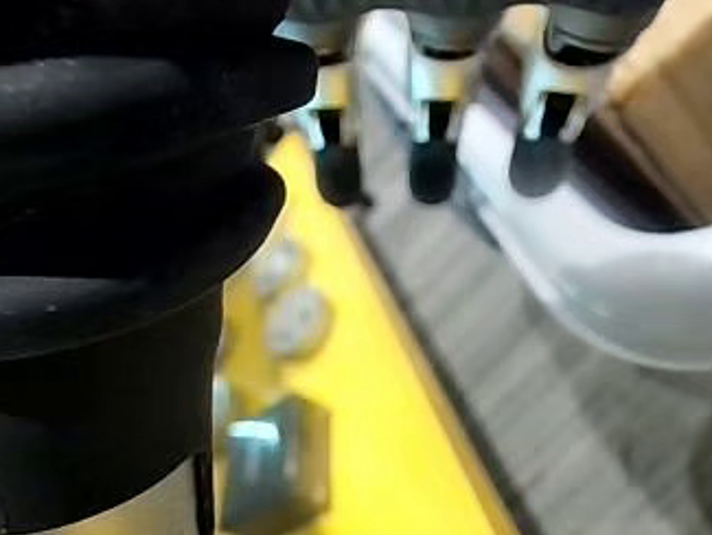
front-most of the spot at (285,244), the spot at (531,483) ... the spot at (531,483)
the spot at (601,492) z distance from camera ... 63.2 cm
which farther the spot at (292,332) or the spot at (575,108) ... the spot at (292,332)
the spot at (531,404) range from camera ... 73.0 cm
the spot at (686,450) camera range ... 59.7 cm
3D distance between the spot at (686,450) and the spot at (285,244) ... 50.6 cm
